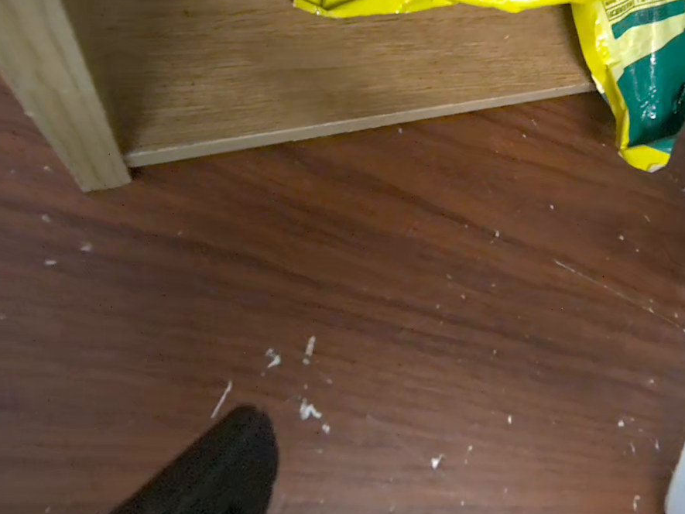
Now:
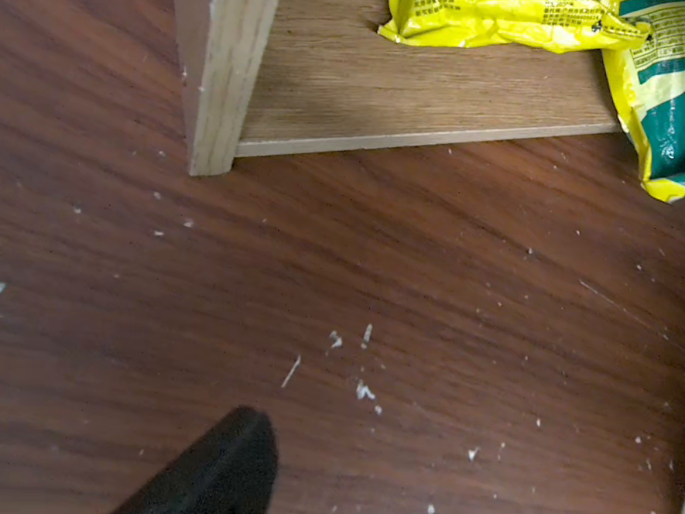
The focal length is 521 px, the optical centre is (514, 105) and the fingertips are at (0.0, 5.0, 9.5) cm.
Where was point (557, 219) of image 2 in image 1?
[527, 195]
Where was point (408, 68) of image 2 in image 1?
[338, 42]
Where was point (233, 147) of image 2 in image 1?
[119, 160]
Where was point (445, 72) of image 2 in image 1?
[384, 43]
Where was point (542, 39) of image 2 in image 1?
out of view
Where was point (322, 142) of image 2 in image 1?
[235, 140]
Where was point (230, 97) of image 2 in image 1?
[74, 115]
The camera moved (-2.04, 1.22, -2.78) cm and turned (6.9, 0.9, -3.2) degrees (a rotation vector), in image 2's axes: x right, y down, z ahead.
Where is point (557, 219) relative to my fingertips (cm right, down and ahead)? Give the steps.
In image 1: (527, 195)
Lens distortion: small
Without the rotation = (527, 195) rotated by (-6.9, -0.9, 3.2) degrees = (512, 262)
Shift in x = 512 - 557 = -45 px
Pixels from centre = 512 - 514 = -2 px
Depth = (focal length * move right - pixels from centre * move ahead) / shift = (521 * (-2.04) - (-2) * (-2.78)) / (-45) = (-1062.84 - 5.56) / (-45) = -1068.4 / (-45) = 23.7 cm
Right of the camera ≈ 1.9 cm
Down from the camera ≈ 4.9 cm
Offset = (right, down, depth) - fingertips = (1.9, 4.9, 23.7) - (0.0, 5.0, 9.5) = (1.9, -0.1, 14.2) cm
Would closing now pinch that exact spot? no
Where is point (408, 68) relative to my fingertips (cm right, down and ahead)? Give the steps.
In image 1: (338, 42)
Lens distortion: small
Without the rotation = (338, 42) rotated by (-6.9, -0.9, 3.2) degrees = (332, 95)
Shift in x = 332 - 408 = -76 px
Pixels from centre = 332 - 514 = -182 px
Depth = (focal length * move right - pixels from centre * move ahead) / shift = (521 * (-2.04) - (-182) * (-2.78)) / (-76) = (-1062.84 - 505.96) / (-76) = -1568.8 / (-76) = 20.6 cm
Right of the camera = (x - centre x) * depth / focal length = (408 - 514) * 20.6 / 521 = -4.2 cm
Down from the camera = (y - centre y) * depth / focal length = (68 - 105) * 20.6 / 521 = -1.5 cm
Offset = (right, down, depth) - fingertips = (-4.2, -1.5, 20.6) - (0.0, 5.0, 9.5) = (-4.2, -6.5, 11.1) cm
Would closing now pinch that exact spot? no
